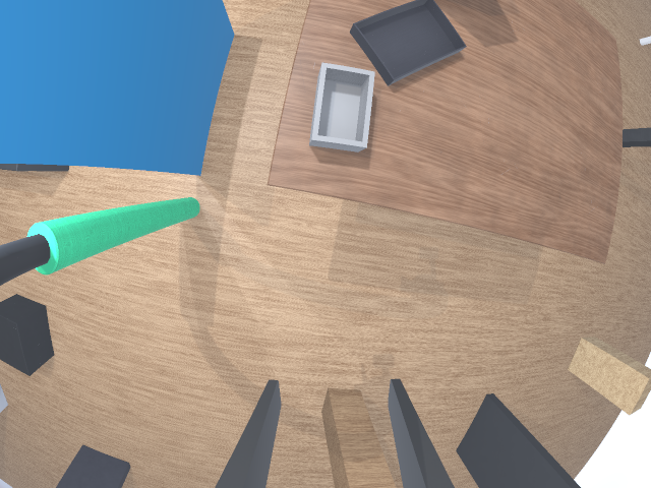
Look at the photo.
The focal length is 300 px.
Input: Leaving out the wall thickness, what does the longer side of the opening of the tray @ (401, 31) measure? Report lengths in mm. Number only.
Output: 144
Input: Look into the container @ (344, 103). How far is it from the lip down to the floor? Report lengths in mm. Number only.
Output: 44
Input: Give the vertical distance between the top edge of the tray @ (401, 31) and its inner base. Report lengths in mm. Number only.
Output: 25
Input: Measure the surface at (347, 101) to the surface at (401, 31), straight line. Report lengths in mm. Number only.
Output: 154
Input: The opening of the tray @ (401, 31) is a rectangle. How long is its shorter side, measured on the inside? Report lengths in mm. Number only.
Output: 96
